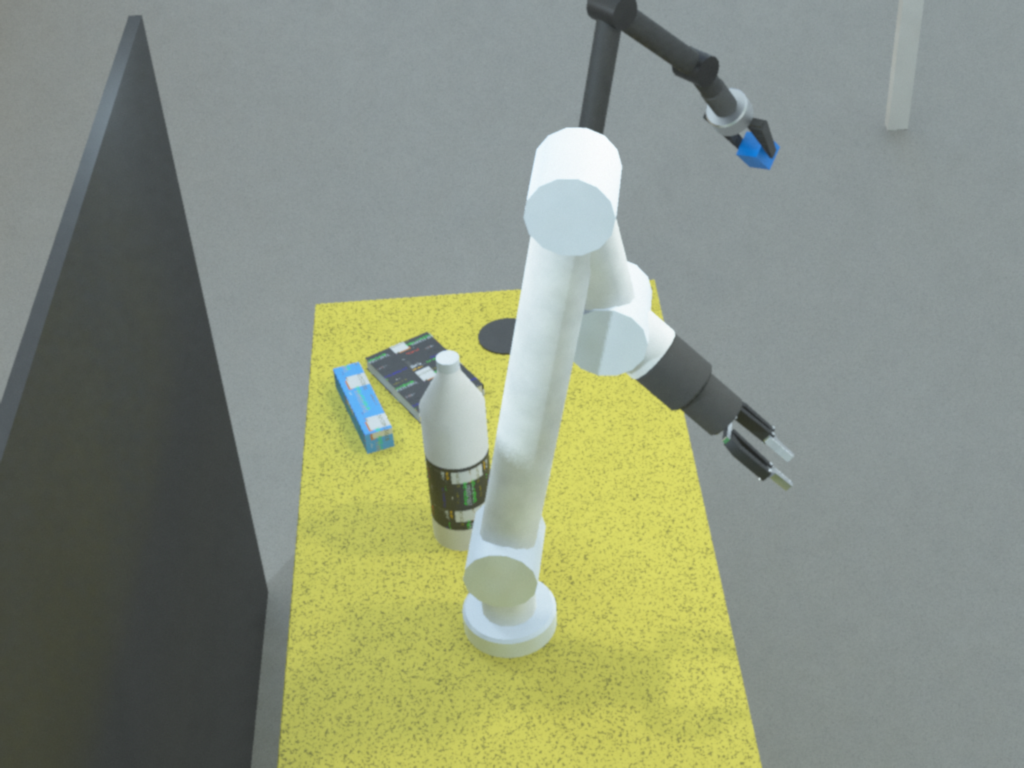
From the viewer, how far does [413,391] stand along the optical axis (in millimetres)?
2382

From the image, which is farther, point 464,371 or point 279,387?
point 279,387

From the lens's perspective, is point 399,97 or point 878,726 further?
point 399,97

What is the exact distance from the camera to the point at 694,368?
173.6cm

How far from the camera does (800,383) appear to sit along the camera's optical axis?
350.2cm

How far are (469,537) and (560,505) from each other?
0.510 ft

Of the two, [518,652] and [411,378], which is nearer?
[518,652]

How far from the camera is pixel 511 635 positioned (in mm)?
1962

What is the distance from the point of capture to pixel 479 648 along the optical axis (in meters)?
1.984

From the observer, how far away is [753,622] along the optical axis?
2.943 metres

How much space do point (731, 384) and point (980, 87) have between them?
162.8cm

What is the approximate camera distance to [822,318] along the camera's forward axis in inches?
145.30

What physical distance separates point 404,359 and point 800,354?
1424 mm

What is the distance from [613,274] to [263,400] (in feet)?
6.671

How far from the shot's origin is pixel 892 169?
420.6 centimetres

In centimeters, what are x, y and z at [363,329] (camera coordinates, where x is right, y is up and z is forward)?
(-25.0, 9.2, 255.5)

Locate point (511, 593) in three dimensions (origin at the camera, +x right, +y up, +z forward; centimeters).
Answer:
(-0.1, -26.4, 191.1)
